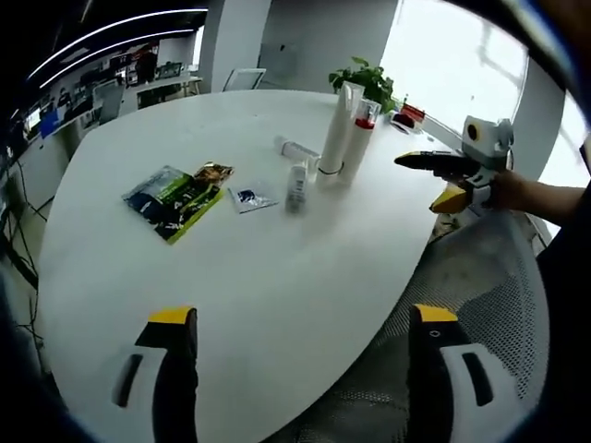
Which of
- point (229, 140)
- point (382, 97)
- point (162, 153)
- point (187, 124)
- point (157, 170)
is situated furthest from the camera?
point (382, 97)

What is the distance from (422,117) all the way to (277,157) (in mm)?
1561

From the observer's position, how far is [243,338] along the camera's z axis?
15.6cm

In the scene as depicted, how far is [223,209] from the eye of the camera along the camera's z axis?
26.6cm

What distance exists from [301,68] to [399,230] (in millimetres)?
3253

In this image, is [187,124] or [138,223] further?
[187,124]

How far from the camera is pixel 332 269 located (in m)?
0.233

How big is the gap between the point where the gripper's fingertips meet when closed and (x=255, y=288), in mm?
88

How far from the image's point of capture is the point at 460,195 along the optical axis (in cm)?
15.9

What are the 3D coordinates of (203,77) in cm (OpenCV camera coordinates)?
(-142.5, -212.7, 204.2)

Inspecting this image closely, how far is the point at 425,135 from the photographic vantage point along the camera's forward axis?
49.81 inches

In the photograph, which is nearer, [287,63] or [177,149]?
[177,149]

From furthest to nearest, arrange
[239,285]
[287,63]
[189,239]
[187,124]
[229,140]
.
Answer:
[287,63], [187,124], [229,140], [189,239], [239,285]

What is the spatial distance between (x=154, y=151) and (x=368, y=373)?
21.90 inches

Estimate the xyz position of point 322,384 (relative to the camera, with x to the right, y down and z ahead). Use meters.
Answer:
(0.022, 0.154, 0.135)

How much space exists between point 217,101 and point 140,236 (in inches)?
29.83

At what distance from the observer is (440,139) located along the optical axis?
1.715 metres

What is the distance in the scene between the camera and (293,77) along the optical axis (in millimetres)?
2621

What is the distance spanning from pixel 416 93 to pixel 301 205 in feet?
8.221

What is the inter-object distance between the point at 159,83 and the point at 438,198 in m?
2.960

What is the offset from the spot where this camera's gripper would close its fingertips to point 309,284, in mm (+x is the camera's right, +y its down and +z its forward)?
(14, 22, 89)

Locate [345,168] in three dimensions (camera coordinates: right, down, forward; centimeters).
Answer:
(8.6, -9.8, 34.9)

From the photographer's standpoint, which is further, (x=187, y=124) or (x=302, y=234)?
(x=187, y=124)

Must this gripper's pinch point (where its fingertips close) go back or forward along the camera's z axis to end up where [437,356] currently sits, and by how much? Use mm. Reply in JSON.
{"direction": "back", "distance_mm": 75}

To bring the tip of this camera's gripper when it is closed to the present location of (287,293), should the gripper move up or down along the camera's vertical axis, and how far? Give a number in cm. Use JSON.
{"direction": "down", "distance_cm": 2.8}

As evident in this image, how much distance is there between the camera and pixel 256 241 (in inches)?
9.44

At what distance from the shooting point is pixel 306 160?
37.9cm
